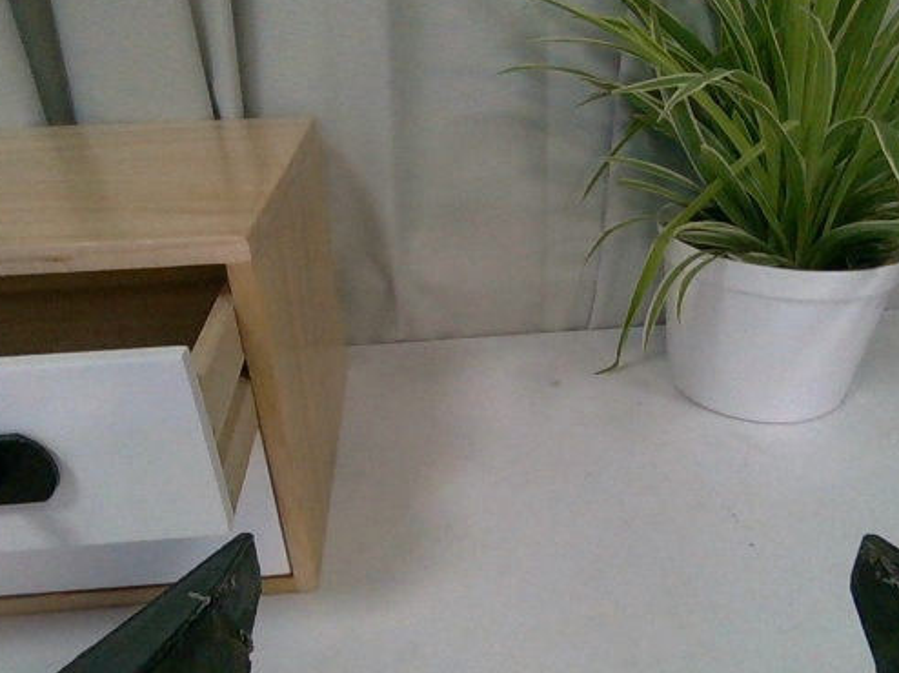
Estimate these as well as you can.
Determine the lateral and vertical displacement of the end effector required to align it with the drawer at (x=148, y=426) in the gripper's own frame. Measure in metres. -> 0.122 m to the left, then 0.064 m down
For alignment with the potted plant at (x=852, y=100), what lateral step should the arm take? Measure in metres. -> 0.216 m to the right
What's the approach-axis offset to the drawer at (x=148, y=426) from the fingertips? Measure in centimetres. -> 13.1 cm
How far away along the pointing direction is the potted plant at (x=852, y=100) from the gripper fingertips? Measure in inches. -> 15.4 in
